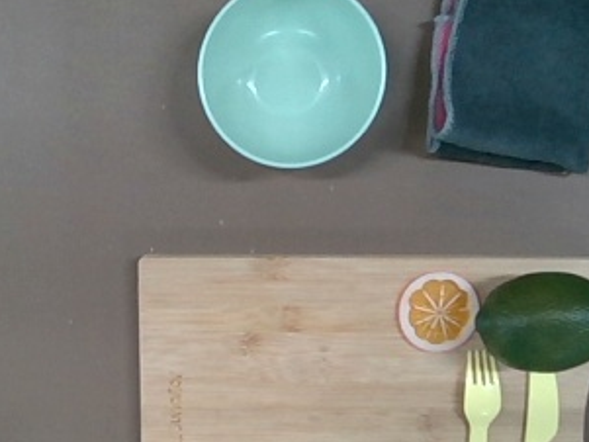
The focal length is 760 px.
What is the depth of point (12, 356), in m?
0.583
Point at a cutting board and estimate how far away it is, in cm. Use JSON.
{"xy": [300, 431], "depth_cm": 56.6}
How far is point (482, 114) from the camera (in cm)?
50.2
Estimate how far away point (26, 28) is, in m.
0.546
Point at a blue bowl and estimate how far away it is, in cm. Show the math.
Location: (290, 59)
Edges: (198, 72), (386, 72)
Size in pixels = 386 − 198 = 188 px
Real size ≈ 12.2 cm
Depth = focal length × real size ÷ size in pixels = 760 × 12.2 ÷ 188 = 49.3 cm
